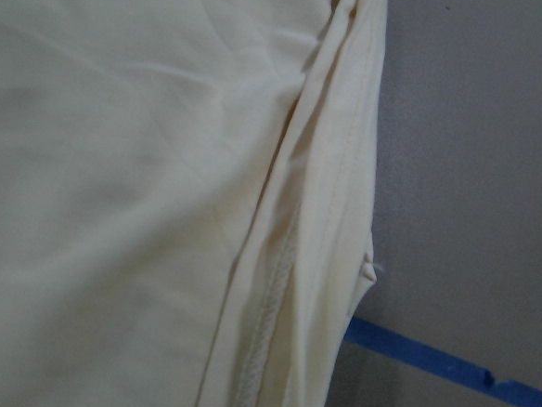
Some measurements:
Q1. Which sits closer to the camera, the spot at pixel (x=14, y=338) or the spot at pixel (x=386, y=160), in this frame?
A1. The spot at pixel (x=14, y=338) is nearer the lens.

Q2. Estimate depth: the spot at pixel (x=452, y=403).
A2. About 172 millimeters.

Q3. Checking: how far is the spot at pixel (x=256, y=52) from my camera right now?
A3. Maybe 194 millimeters.

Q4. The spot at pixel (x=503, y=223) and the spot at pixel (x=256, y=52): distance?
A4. Straight line: 141 millimeters.

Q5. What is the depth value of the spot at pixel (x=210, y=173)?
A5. The depth is 166 millimeters.

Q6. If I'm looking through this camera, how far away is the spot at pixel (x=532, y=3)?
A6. Around 265 millimeters.

